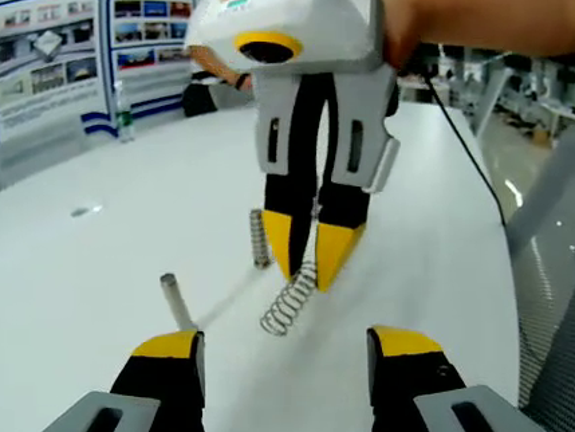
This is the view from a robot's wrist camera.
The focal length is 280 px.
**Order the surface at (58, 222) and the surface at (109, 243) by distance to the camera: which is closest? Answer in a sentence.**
The closer one is the surface at (109, 243).

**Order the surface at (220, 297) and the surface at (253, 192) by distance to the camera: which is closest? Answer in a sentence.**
The closer one is the surface at (220, 297).

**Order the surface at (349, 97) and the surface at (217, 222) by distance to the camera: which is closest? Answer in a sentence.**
The closer one is the surface at (349, 97).

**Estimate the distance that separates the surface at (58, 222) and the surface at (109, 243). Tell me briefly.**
Best guess: 16.8 centimeters.

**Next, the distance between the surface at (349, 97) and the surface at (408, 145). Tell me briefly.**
Estimated: 56.3 centimeters.

